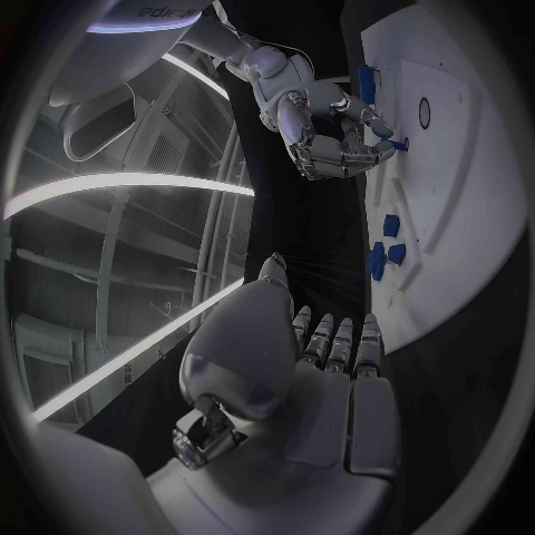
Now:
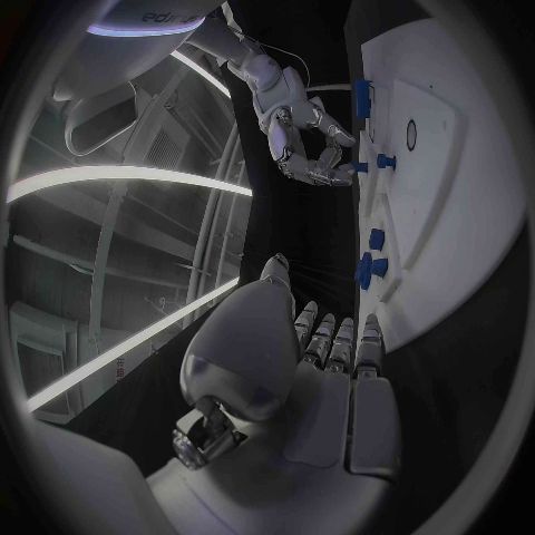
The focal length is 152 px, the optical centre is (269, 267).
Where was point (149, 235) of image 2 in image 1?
[153, 241]
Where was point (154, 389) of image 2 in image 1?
[162, 394]
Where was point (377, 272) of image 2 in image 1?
[394, 259]
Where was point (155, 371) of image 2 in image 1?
[163, 376]
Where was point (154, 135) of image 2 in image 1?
[153, 141]
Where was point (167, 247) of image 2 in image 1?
[171, 252]
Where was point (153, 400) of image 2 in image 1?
[161, 406]
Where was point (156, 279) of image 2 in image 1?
[161, 284]
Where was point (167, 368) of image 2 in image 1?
[175, 372]
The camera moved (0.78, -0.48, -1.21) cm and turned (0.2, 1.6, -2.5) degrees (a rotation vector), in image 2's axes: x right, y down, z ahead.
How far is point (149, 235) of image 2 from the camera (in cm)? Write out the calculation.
Match in image 1: (153, 241)
Lens distortion: too large to triangulate
Depth by eye ≈ 193.2 cm
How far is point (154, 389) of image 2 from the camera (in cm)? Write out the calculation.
Match in image 1: (162, 394)
Lens distortion: too large to triangulate
Depth by eye ≈ 60.1 cm
